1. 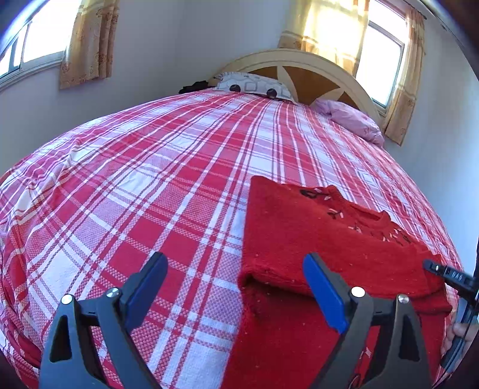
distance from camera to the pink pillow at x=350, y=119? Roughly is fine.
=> 1032 millimeters
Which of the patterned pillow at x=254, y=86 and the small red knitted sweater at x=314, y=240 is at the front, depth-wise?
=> The small red knitted sweater
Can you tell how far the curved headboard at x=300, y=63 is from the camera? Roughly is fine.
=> 1221 millimeters
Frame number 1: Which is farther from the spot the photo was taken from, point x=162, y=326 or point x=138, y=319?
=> Point x=162, y=326
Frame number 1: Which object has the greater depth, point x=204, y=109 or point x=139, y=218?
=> Point x=204, y=109
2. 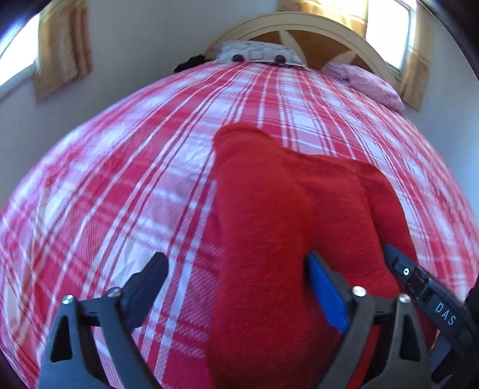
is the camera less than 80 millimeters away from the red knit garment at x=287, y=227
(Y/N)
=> N
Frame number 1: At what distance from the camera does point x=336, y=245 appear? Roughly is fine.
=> 194 millimeters
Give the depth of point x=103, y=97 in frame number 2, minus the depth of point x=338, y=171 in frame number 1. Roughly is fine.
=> 444 millimeters
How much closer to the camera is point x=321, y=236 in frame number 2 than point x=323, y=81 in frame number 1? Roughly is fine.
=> 1122 millimeters
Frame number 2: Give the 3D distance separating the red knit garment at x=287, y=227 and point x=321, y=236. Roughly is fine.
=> 34 millimeters
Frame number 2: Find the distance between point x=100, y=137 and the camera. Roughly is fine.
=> 269 millimeters
